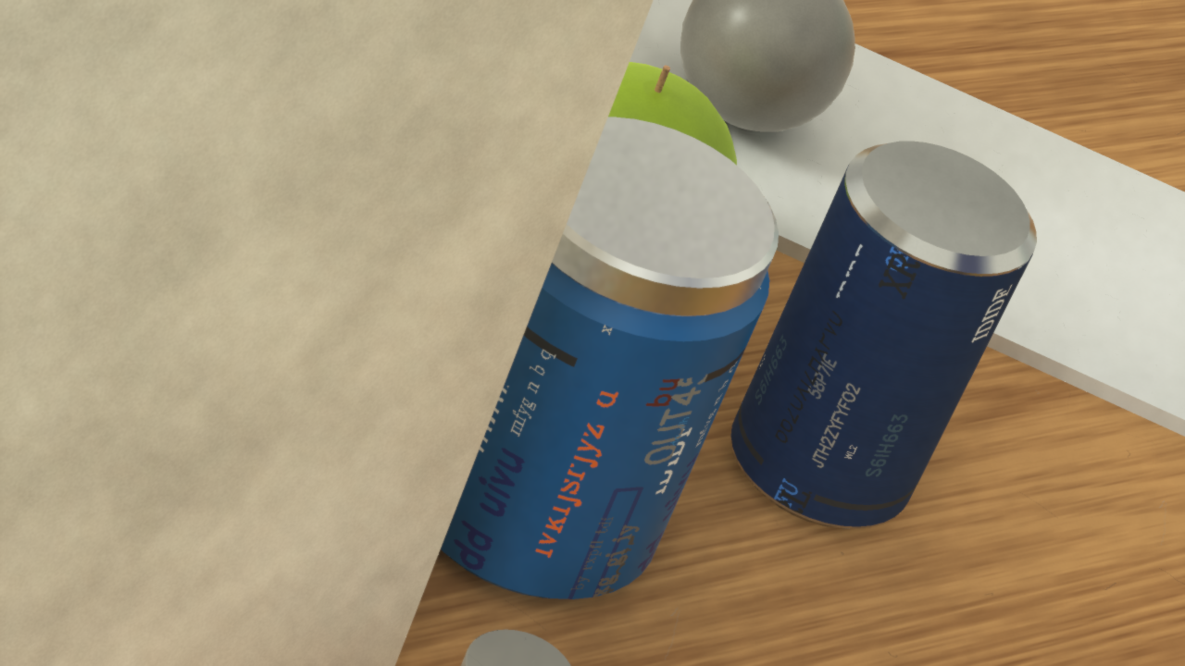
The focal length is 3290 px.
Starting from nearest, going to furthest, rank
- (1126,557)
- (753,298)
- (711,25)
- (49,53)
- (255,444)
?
1. (49,53)
2. (255,444)
3. (753,298)
4. (1126,557)
5. (711,25)

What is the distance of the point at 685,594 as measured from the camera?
41.92 inches

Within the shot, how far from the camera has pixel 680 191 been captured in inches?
39.16

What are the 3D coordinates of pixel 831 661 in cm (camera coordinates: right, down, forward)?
(7.7, 10.6, 106.2)

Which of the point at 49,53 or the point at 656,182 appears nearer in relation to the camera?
the point at 49,53

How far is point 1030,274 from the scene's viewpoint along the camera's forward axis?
1.255m

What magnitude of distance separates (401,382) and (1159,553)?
0.380 metres

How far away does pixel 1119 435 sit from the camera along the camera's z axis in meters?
1.205

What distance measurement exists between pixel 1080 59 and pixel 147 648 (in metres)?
0.655

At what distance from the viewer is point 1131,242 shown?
1.294m

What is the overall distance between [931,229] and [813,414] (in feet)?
0.260

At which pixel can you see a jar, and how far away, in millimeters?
(617, 367), 975 millimeters

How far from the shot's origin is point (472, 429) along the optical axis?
3.048 ft

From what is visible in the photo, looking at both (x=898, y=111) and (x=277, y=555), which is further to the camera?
(x=898, y=111)

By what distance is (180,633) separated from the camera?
0.881 meters

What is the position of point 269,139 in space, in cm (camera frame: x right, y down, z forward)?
(-7.4, -4.5, 75.7)

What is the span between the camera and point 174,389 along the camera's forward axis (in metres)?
0.798

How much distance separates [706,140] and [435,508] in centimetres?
24.9
